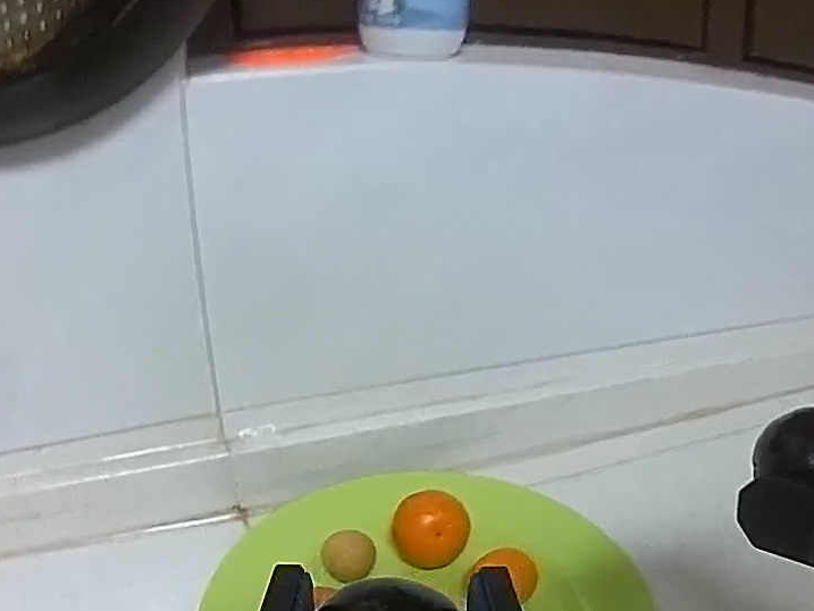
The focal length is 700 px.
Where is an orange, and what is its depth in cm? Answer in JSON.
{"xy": [431, 527], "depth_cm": 35.0}
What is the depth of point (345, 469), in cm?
42.0
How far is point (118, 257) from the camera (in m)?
0.327
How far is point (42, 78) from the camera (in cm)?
24.4
